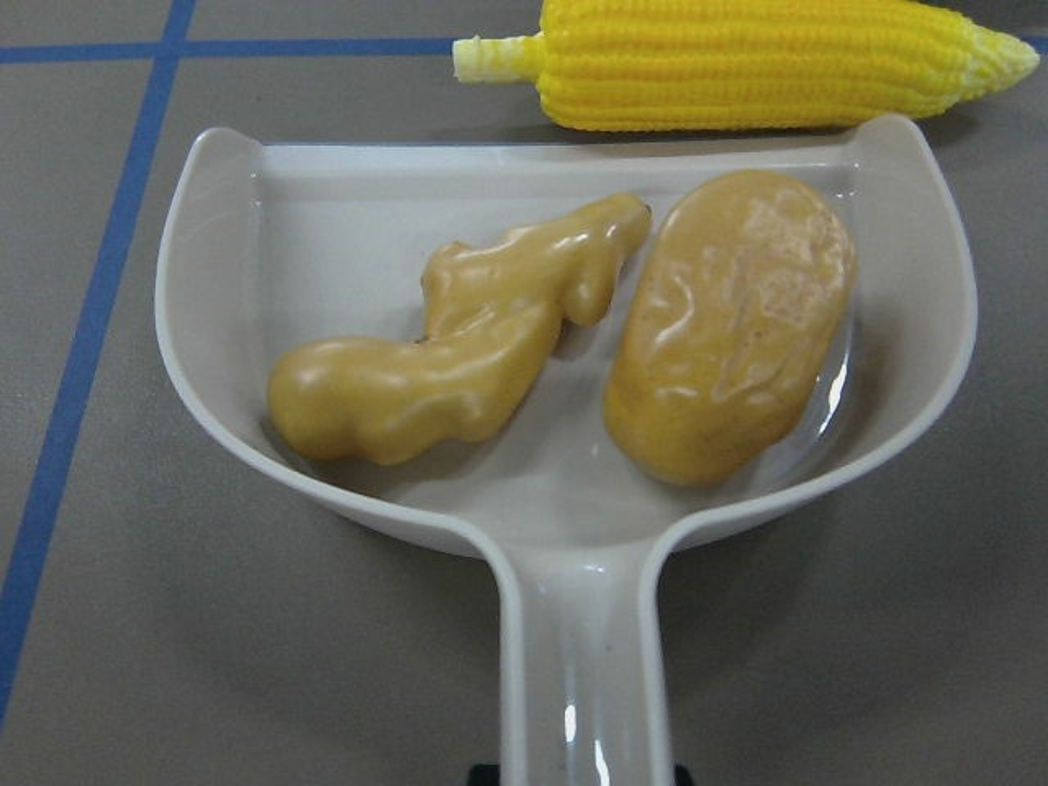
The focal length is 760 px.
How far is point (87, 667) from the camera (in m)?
0.204
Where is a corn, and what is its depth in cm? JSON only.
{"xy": [613, 64], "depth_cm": 25.3}
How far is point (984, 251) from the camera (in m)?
0.266
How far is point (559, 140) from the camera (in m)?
0.288
